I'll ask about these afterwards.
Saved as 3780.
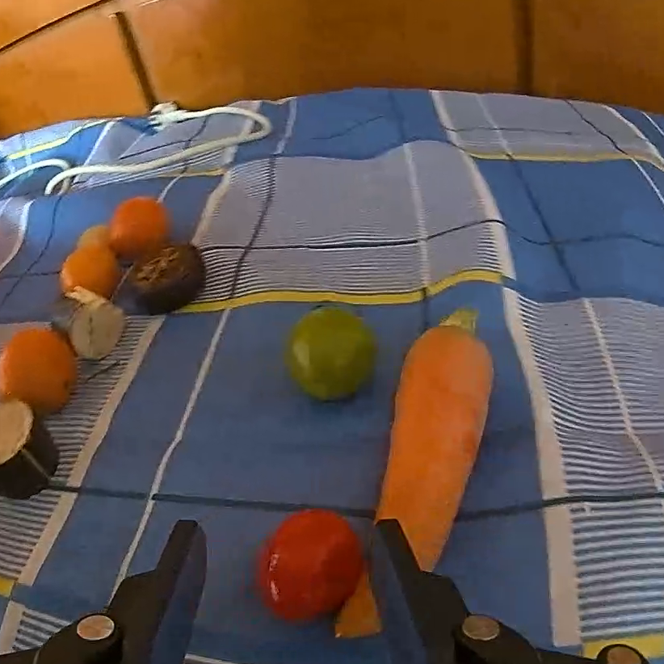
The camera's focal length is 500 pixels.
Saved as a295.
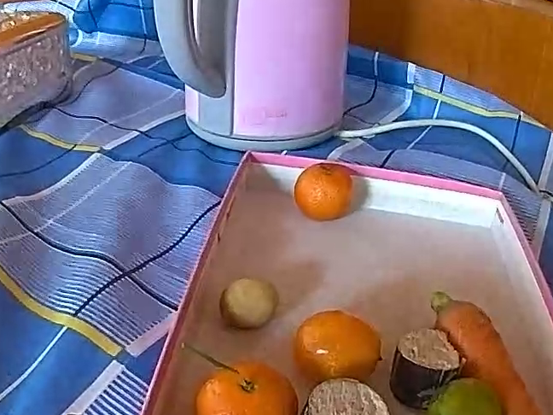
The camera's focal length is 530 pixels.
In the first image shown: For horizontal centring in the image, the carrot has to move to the left.
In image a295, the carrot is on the right.
